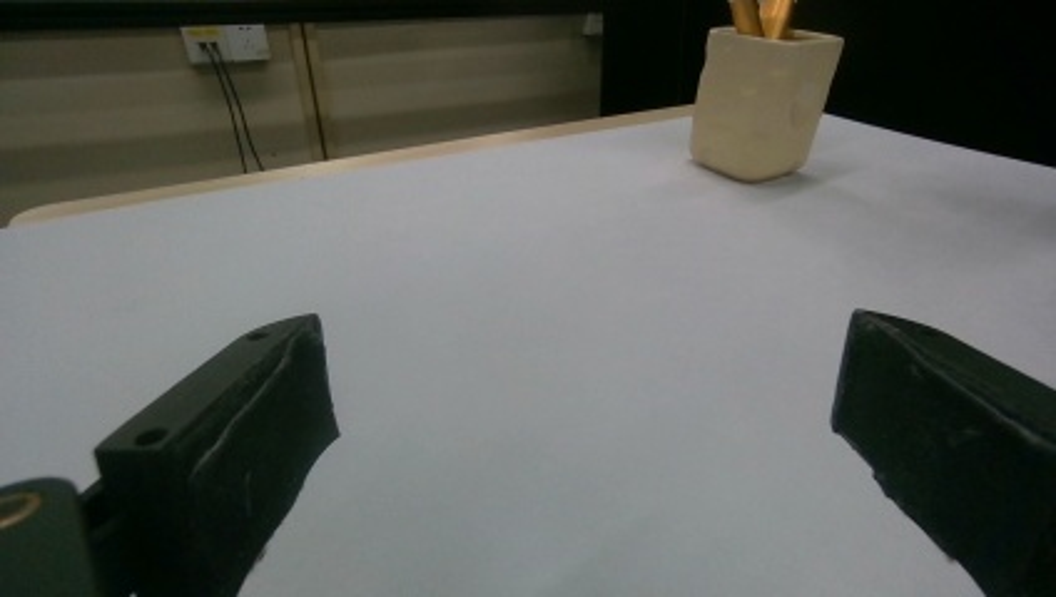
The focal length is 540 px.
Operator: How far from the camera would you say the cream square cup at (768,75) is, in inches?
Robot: It's 15.6 inches away.
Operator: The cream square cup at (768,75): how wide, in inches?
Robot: Best guess: 3.8 inches.
